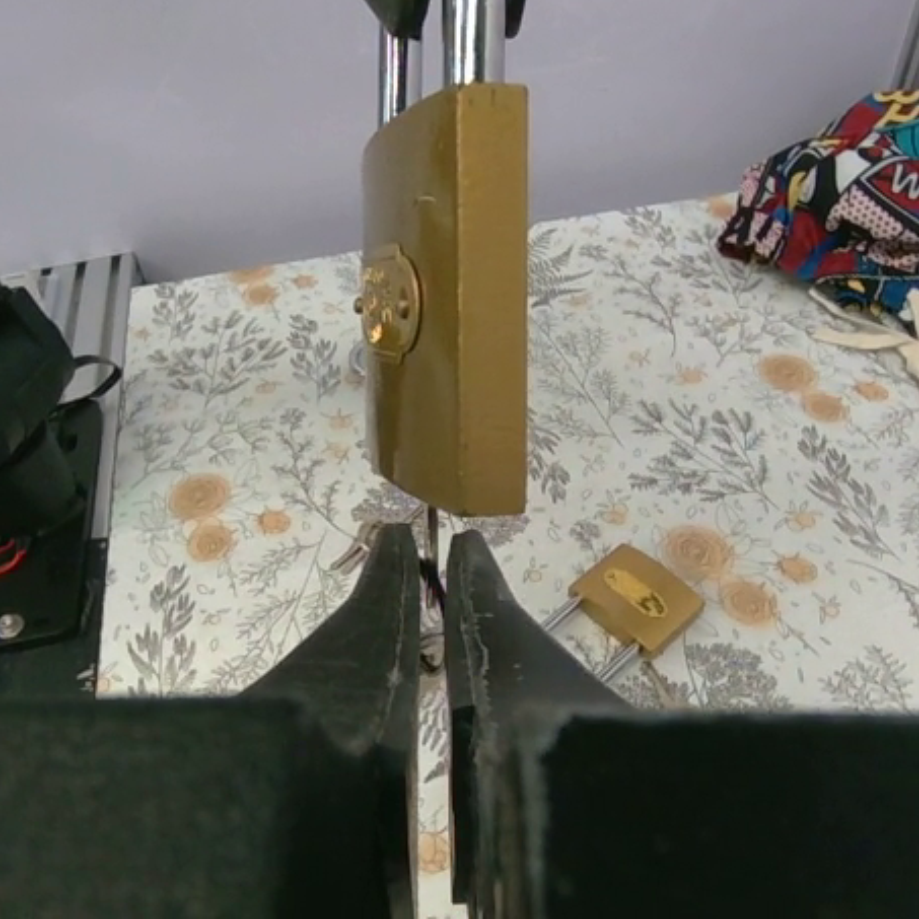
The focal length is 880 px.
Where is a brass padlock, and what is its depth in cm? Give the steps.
Location: (445, 157)
Edges: (441, 508), (444, 90)
Span in pixels = √((444 − 441)² + (508 − 90)²) = 418 px
True span ≈ 5.1 cm
Distance = focal length × true span ÷ span in pixels = 880 × 5.1 ÷ 418 = 10.7 cm
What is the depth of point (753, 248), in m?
0.692
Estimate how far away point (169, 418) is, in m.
0.608
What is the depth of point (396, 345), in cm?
12.4
